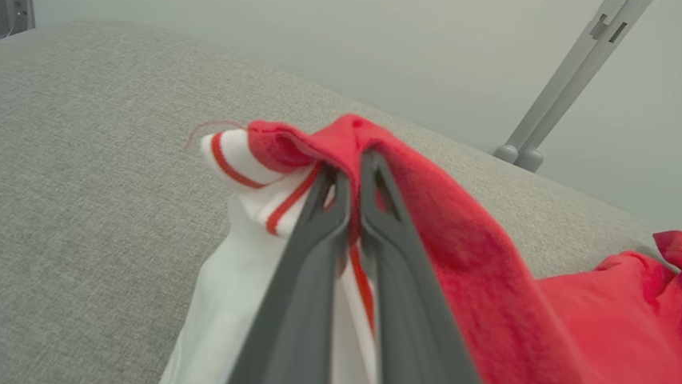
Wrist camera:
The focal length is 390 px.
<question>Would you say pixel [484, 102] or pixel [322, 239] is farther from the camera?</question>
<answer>pixel [484, 102]</answer>
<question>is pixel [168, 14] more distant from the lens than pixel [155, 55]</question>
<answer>Yes</answer>
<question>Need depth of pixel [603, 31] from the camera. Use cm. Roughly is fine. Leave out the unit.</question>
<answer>56</answer>
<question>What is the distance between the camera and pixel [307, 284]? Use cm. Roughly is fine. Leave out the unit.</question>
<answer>7</answer>
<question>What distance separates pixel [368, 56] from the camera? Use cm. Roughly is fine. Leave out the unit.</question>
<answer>64</answer>
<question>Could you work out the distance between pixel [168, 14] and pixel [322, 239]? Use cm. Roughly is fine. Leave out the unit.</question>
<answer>73</answer>
